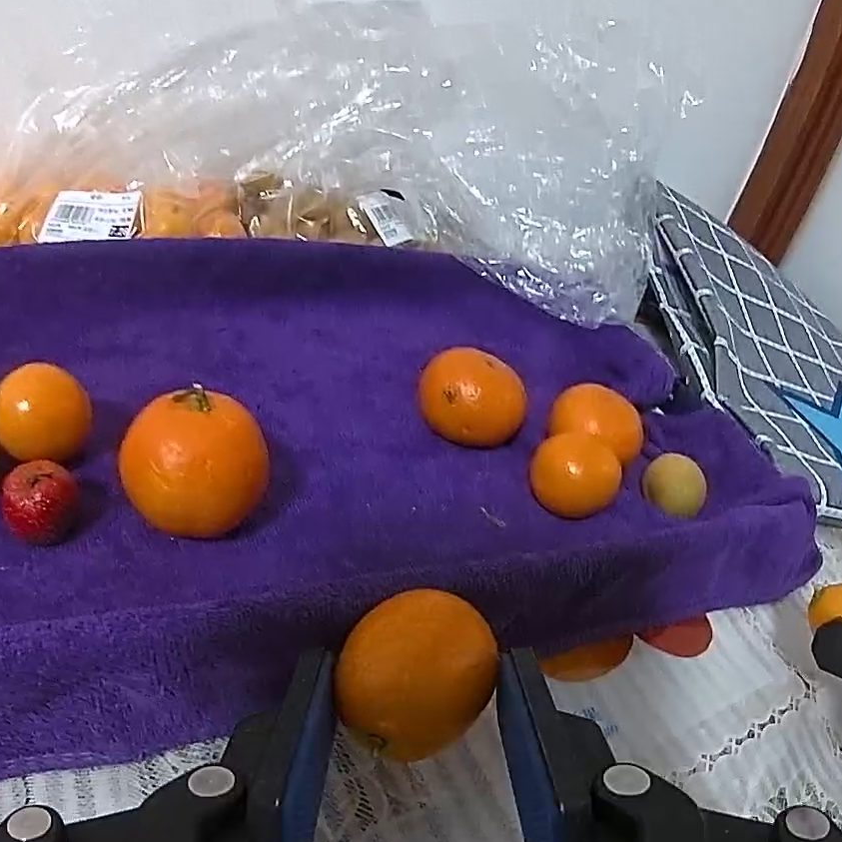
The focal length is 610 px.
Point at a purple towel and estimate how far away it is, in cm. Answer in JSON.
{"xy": [266, 336], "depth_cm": 26.3}
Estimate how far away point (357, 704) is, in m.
0.11
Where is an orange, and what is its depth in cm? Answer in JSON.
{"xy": [415, 671], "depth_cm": 10.8}
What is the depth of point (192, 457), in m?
0.15
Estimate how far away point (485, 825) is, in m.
0.14
